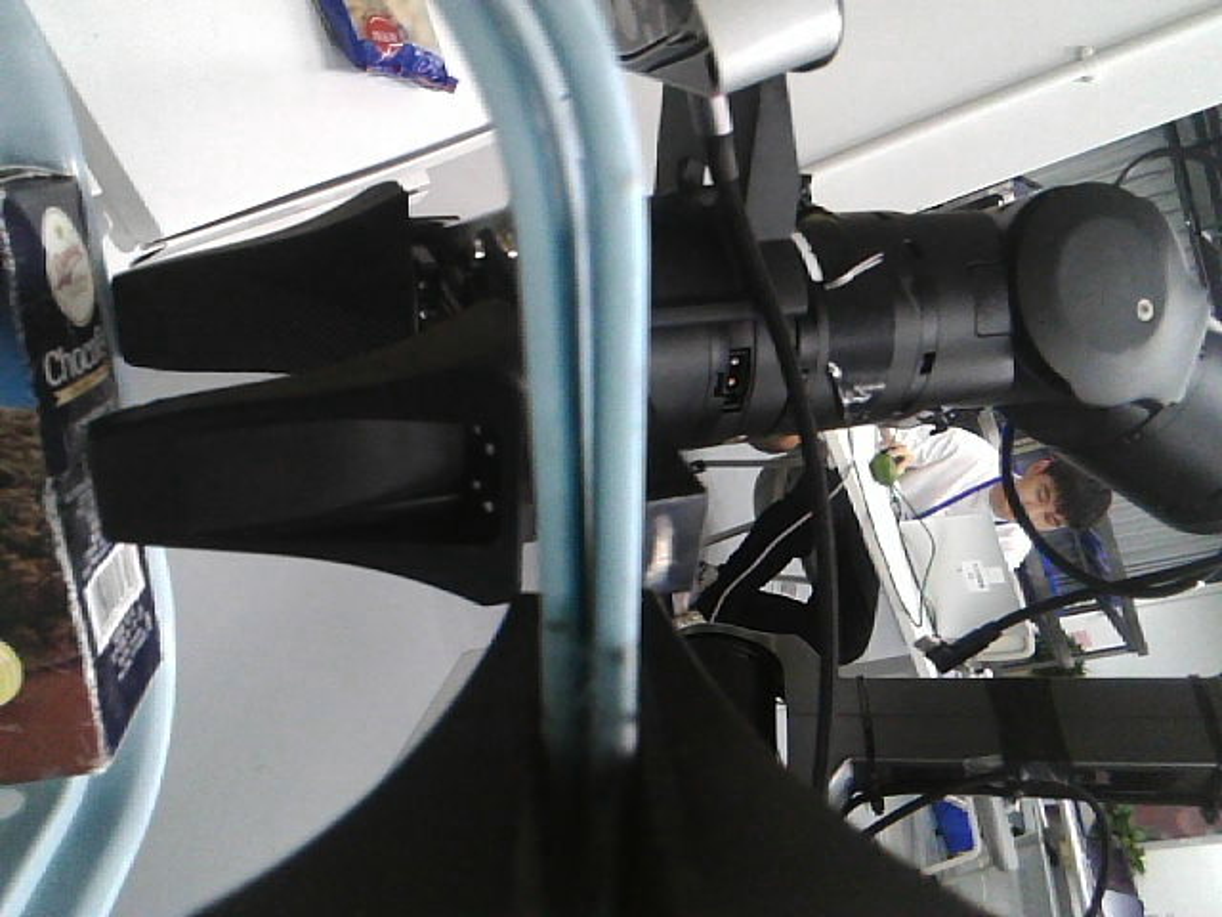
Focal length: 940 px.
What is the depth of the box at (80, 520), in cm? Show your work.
Physical size ≈ 12.6 cm
Edge pixels: (80, 197), (80, 772)
Size in pixels = 772 − 197 = 575 px
Depth = focal length × physical size ÷ size in pixels = 940 × 12.6 ÷ 575 = 20.6 cm
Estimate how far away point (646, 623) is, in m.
0.110
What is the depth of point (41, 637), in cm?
18.2
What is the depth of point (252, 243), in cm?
23.8
